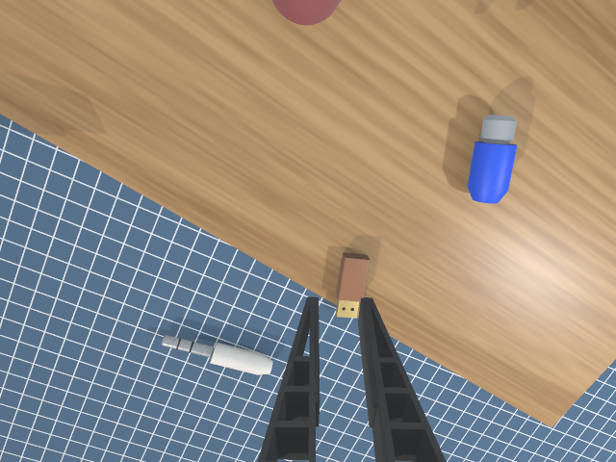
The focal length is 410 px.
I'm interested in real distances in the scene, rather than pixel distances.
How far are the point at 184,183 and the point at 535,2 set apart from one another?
0.661 feet

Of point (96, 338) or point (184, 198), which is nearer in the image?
point (184, 198)

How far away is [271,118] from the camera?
0.210m

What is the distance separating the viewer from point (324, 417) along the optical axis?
26.8cm

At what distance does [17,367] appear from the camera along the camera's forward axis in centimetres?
23.9

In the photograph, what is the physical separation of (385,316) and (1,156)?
22.6 centimetres

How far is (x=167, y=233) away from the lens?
223mm

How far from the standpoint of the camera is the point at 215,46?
198mm

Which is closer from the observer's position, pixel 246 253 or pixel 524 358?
pixel 246 253

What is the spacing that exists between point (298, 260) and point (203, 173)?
71 mm

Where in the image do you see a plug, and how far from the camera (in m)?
(223, 355), 0.235 m

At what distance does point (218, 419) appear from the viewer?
26.2 centimetres

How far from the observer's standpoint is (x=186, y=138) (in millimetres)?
209

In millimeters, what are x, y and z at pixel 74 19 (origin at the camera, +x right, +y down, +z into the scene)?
(-109, -99, 189)

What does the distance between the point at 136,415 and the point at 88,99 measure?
189mm

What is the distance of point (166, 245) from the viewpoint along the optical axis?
225mm

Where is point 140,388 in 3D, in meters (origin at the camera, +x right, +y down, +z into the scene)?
(-0.104, 0.097, 0.250)

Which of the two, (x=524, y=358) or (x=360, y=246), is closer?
(x=360, y=246)
